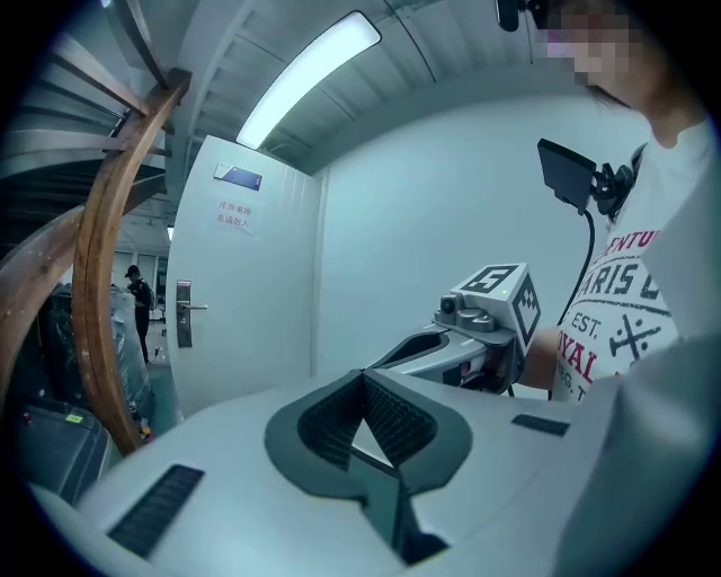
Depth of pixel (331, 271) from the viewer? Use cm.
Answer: 109.7 cm
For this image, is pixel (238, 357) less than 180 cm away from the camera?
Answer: Yes
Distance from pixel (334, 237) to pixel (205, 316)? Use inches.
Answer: 35.1 in
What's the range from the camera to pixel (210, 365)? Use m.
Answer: 0.701 m
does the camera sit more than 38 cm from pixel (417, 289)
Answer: Yes
